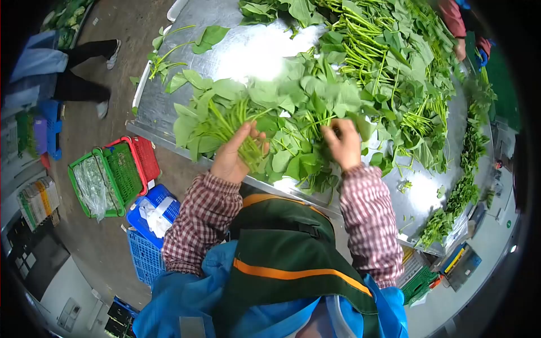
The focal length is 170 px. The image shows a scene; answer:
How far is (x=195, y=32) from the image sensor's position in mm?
307

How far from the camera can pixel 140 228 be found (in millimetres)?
1263

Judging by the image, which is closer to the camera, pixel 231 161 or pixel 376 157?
pixel 231 161

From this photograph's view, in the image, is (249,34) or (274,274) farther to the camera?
(249,34)

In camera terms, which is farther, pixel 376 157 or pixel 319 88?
pixel 376 157

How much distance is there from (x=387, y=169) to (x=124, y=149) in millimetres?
1323

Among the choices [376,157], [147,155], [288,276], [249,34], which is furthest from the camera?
[147,155]

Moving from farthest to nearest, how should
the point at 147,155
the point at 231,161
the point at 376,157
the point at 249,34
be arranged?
the point at 147,155 → the point at 376,157 → the point at 249,34 → the point at 231,161

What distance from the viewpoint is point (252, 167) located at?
31.7 centimetres

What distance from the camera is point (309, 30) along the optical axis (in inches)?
12.39

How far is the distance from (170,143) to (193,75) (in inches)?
6.79

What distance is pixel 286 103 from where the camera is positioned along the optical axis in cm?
30.8

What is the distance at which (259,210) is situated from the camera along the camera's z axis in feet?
1.284

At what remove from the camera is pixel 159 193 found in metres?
1.194

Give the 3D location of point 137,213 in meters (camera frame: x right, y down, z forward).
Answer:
(-1.098, 0.356, 1.234)

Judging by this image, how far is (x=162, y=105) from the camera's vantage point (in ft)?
1.222

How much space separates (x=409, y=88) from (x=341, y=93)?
20.6 cm

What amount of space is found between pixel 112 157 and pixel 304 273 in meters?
1.081

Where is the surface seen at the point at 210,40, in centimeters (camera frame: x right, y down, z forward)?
(-12.1, -32.4, 31.4)

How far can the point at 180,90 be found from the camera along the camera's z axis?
0.364 m

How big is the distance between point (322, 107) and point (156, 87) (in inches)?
16.40

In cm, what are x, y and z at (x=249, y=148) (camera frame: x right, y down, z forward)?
(-1.9, -4.4, 29.6)

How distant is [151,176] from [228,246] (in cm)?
114.3
